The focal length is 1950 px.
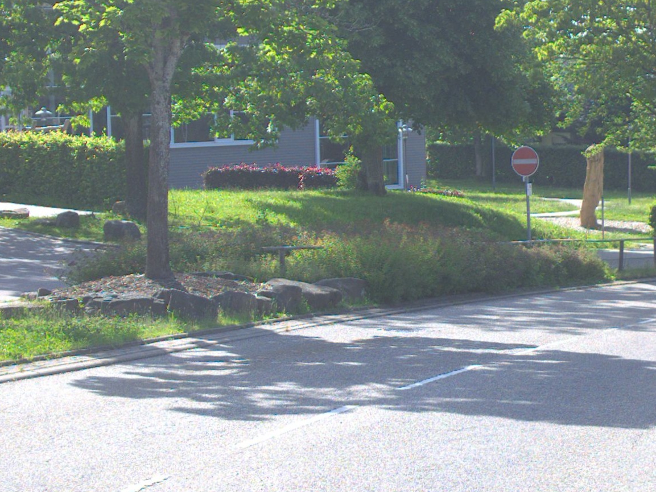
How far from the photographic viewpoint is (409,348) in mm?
22557

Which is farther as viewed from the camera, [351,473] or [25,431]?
[25,431]

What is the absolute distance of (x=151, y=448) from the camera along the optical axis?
1322 centimetres

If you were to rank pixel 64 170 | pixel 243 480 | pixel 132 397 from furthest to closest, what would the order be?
pixel 64 170 > pixel 132 397 > pixel 243 480

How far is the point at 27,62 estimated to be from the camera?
43.9 m

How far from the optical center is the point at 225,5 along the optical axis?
25956 mm

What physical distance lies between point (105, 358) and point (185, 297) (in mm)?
5056

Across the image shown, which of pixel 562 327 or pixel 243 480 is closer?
pixel 243 480

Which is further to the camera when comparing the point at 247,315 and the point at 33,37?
the point at 33,37

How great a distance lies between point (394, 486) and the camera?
11413 millimetres

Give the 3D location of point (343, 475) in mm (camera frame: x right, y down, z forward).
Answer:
(94, 1397, 11942)

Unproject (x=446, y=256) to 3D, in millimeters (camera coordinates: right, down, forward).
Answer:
(1935, 174, 31844)

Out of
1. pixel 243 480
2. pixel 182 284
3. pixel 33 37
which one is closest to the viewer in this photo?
pixel 243 480

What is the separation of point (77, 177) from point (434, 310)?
26406 mm

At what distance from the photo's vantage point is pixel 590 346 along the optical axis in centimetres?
2344

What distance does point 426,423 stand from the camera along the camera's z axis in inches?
586

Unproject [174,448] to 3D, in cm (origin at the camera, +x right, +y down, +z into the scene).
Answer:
(-104, 137, 1329)

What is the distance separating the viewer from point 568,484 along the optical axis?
11485 mm

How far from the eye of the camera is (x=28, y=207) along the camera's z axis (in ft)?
154

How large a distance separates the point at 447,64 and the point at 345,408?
40026 millimetres

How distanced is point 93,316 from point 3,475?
41.8 feet

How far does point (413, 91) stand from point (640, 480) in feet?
143

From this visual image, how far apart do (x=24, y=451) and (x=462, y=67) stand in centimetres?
4664
